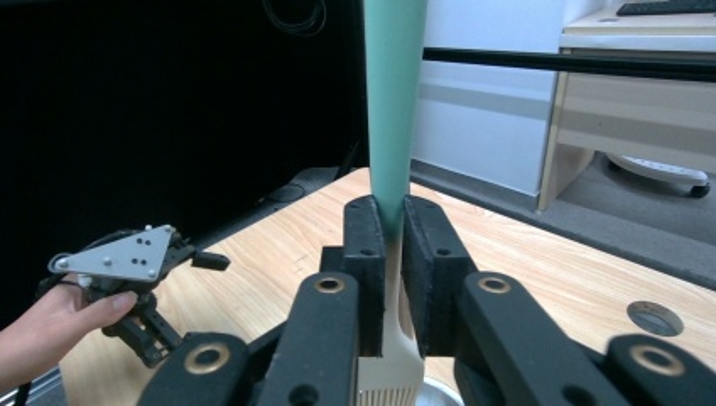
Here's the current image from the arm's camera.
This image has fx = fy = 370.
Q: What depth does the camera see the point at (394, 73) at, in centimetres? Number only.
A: 7.7
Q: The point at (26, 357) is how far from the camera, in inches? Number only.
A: 11.9
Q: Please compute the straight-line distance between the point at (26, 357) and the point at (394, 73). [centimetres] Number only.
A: 39.2
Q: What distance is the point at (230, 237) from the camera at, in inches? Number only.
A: 24.7
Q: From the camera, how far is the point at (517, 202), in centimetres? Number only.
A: 158.0
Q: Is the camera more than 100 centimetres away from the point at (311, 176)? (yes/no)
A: yes
